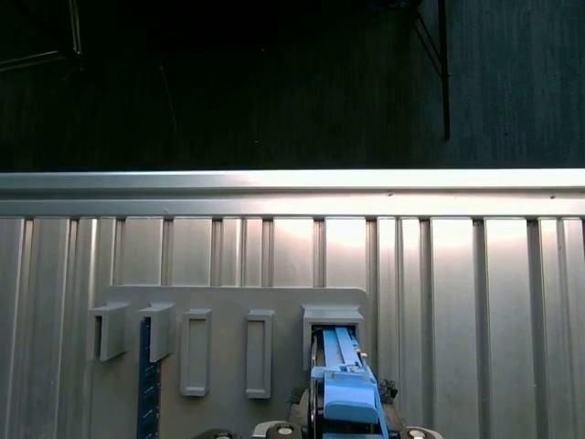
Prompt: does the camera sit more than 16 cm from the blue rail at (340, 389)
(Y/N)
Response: N

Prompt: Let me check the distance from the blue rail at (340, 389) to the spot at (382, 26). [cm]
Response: 116.7 cm

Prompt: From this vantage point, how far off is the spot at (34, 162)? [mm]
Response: It's 1103 mm away.

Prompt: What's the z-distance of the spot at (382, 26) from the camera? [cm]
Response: The depth is 105.9 cm.

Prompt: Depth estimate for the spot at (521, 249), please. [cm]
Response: Its depth is about 26.7 cm.

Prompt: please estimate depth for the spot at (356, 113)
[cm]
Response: Depth: 104.5 cm.

